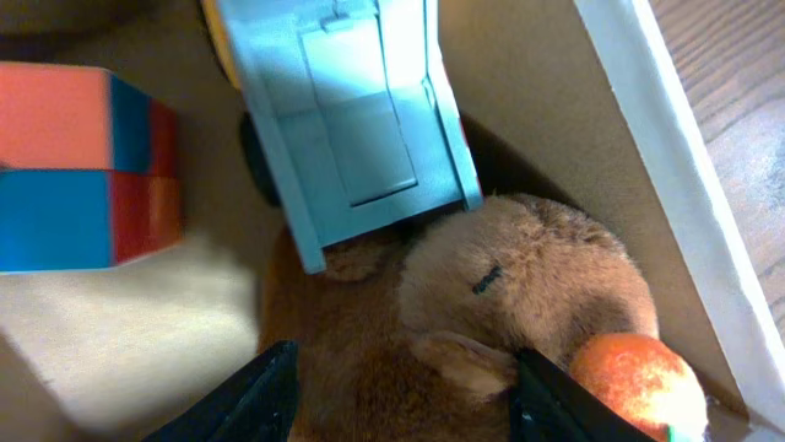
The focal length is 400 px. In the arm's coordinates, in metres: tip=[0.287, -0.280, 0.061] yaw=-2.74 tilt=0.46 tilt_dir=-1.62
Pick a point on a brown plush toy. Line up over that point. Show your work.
Brown plush toy: at (410, 324)
Where the gripper would land: (391, 363)
Error right in the image ~ 0.003 m
Error up in the image ~ 0.011 m
Image right, in the arm's axes = (cos(yaw), sin(yaw)) = (cos(-2.74), sin(-2.74)) = (-0.920, -0.391)
Image up, in the arm's axes = (-sin(yaw), cos(yaw)) = (0.391, -0.920)
Move = error right * image right + error up * image up = 0.003 * (-0.920, -0.391) + 0.011 * (0.391, -0.920) = (0.002, -0.011) m
Goal = tip + move = (0.287, -0.280) + (0.002, -0.011) = (0.289, -0.291) m
Length of the move = sqrt(0.002**2 + (-0.011)**2) = 0.011 m
Lined up to begin with (within 0.02 m)? 0.011 < 0.02, so yes
